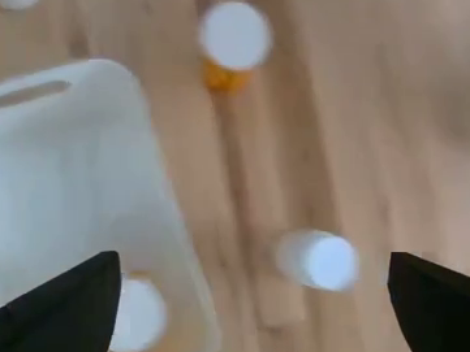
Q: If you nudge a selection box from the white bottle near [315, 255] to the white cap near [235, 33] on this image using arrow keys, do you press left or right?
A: left
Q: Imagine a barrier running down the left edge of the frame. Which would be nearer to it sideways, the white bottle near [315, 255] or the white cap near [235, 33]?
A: the white cap
